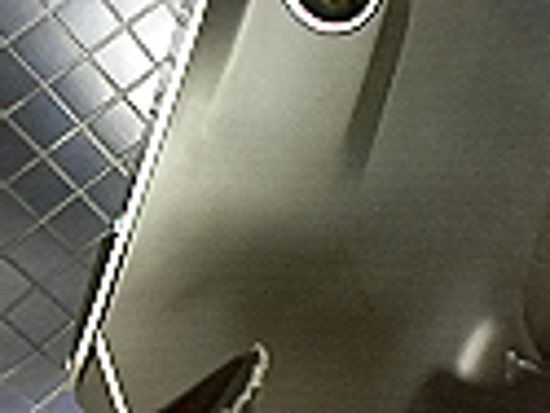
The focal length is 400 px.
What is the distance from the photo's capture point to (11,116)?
1.427 ft

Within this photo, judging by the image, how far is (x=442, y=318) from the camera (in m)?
0.21

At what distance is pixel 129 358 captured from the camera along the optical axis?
0.18 metres

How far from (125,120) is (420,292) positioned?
0.37m

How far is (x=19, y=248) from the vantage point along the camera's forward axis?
1.489ft

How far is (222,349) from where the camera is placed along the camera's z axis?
0.611 feet

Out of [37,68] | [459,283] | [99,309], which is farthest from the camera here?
[37,68]

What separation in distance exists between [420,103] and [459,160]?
4.0 centimetres

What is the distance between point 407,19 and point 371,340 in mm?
173

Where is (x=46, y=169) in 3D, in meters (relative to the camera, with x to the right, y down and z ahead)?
(-0.246, -0.040, 0.448)

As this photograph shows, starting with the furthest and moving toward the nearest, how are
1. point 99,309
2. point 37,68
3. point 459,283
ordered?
point 37,68 > point 459,283 > point 99,309

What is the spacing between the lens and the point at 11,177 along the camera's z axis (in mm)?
443

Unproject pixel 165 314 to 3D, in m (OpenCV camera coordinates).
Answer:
(-0.049, 0.049, 0.181)

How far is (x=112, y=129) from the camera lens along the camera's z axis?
0.45 metres

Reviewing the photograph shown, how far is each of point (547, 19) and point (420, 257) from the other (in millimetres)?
169

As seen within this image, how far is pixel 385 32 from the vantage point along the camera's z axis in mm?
203

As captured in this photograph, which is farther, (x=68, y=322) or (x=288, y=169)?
(x=68, y=322)

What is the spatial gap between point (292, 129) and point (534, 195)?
154 mm

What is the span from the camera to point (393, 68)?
207 mm

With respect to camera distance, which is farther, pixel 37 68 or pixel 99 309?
pixel 37 68

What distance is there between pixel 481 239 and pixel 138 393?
0.19m

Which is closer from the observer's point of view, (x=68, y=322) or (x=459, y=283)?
(x=459, y=283)

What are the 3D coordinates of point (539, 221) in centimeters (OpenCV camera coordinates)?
(15.9, 0.9, 22.5)
